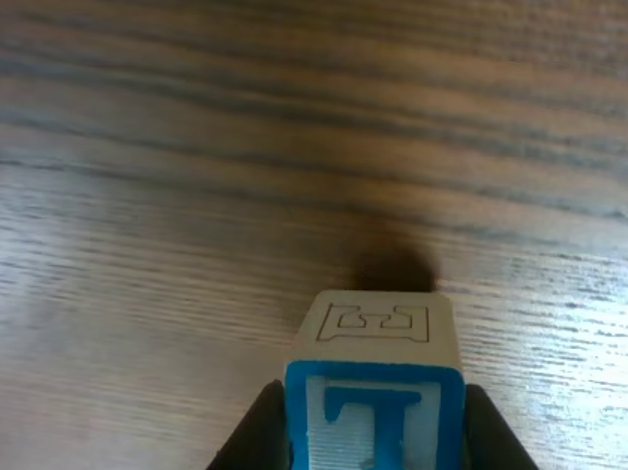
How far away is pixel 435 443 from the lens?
0.078m

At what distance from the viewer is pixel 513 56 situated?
0.090 meters

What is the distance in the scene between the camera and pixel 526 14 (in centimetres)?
8.6

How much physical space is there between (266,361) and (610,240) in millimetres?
90

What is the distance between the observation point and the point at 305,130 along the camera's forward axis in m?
0.104

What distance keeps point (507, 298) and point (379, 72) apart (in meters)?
0.059

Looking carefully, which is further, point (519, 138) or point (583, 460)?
point (583, 460)

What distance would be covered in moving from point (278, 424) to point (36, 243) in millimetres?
86

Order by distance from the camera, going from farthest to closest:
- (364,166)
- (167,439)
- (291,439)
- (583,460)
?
(167,439) → (583,460) → (364,166) → (291,439)

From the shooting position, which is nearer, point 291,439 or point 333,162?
point 291,439

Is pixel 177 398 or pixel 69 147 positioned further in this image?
pixel 177 398

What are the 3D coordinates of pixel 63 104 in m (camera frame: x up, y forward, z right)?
(0.029, 0.113, -0.054)

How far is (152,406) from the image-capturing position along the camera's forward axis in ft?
0.484

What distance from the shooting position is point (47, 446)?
16.4 centimetres

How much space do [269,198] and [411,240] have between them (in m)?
0.034

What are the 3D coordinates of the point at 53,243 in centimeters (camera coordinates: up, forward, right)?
(-0.2, 13.0, -6.4)

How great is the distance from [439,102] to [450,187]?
0.72 inches

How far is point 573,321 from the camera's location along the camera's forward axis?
0.109 metres

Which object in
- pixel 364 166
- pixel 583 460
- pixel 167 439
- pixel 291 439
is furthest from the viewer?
pixel 167 439

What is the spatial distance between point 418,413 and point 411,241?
0.139ft

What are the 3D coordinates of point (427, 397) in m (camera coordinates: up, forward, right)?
(-0.026, 0.077, 0.019)

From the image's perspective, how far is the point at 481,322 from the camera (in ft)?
0.376

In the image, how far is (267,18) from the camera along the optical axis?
0.097m
